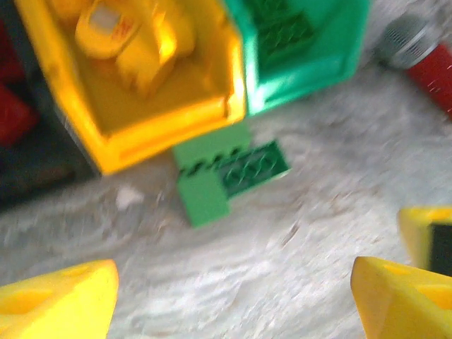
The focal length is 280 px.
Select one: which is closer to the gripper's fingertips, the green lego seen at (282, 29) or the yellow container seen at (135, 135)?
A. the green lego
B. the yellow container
B. the yellow container

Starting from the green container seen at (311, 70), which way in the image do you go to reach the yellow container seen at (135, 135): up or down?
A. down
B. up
A. down

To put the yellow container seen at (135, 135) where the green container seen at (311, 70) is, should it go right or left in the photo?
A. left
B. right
B. right

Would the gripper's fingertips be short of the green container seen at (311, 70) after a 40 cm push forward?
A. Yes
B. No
B. No

